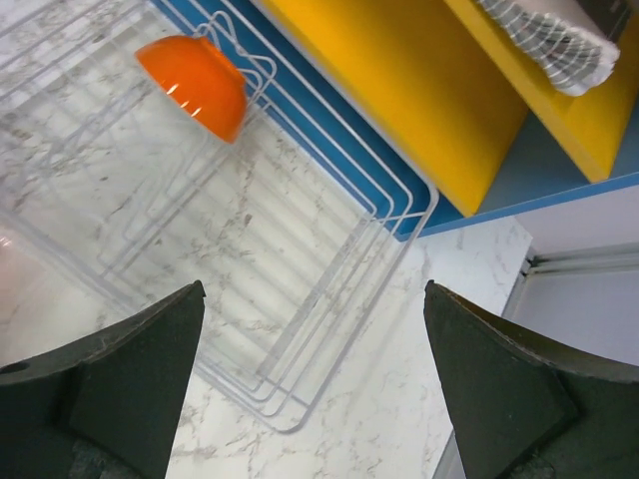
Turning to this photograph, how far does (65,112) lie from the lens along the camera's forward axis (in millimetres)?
391

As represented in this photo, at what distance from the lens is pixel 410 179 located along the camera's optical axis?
50.9 centimetres

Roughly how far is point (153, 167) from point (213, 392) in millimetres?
250

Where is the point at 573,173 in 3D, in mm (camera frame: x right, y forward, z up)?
(228, 344, 60)

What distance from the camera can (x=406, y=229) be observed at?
0.531 m

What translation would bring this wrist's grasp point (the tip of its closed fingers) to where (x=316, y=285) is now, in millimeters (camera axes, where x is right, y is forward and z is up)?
(0, 335, -35)

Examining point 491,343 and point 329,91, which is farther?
point 329,91

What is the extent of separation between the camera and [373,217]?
21.05 inches

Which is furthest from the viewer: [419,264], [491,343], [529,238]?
[529,238]

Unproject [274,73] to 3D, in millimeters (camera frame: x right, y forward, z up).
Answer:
(-46, 408, 175)

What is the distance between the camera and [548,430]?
70 mm

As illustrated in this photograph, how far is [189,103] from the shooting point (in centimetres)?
33.4

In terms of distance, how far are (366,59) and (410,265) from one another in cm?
28.5

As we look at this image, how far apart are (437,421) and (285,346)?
9.90 inches

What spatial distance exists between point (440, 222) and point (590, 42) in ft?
0.807

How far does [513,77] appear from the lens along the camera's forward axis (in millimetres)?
285

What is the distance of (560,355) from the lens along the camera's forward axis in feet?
0.266

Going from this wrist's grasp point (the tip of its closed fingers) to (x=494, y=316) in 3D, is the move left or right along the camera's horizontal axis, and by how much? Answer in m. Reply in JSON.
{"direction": "right", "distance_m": 0.052}

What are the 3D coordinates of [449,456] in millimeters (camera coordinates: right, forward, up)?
(183, 537, -300)

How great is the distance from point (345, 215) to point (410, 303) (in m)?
0.155

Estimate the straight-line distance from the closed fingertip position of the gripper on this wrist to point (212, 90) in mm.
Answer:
263

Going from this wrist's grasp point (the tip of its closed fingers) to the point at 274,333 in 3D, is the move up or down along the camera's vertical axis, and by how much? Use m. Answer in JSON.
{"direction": "down", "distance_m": 0.087}

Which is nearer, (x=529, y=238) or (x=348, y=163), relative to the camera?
(x=348, y=163)

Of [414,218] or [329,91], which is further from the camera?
[414,218]

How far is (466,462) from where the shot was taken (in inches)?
4.33

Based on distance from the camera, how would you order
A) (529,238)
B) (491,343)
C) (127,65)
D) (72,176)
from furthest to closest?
1. (529,238)
2. (127,65)
3. (72,176)
4. (491,343)

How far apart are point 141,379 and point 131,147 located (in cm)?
37.7
